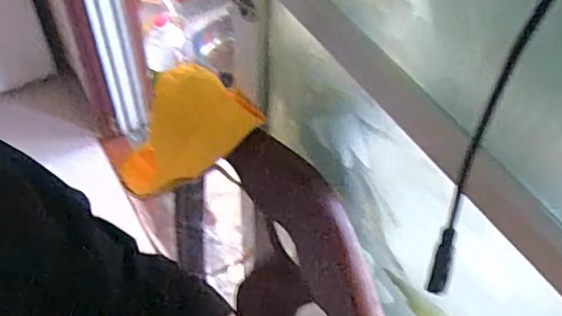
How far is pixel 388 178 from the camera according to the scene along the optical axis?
514 mm

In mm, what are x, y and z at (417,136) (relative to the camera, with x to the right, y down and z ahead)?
(102, -16, 432)

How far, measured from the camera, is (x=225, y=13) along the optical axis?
1781mm

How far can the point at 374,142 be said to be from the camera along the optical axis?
50.9cm

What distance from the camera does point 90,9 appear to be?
1.46 metres

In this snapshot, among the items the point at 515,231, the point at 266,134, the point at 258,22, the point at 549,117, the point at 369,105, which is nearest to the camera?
the point at 549,117

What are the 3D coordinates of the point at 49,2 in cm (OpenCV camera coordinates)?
(-61.6, -41.3, 154.1)

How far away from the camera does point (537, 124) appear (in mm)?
344

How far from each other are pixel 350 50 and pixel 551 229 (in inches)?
8.39

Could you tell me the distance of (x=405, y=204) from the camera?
1.670ft

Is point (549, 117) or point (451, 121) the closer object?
point (549, 117)

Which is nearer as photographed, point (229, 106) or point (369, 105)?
point (369, 105)

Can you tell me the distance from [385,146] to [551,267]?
17.6 cm

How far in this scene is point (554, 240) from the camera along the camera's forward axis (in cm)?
35.4

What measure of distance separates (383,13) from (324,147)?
21.0cm

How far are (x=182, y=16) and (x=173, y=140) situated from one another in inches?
44.36

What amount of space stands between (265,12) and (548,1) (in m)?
0.37

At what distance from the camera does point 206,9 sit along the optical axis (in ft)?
5.82

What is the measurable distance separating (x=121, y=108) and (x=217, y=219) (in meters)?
1.02

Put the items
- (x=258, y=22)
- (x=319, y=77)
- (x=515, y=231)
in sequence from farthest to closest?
(x=258, y=22)
(x=319, y=77)
(x=515, y=231)

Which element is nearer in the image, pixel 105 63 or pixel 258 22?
pixel 258 22

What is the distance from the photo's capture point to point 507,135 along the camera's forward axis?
35.6cm

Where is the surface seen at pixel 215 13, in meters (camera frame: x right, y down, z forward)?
(-0.202, -0.445, 1.784)
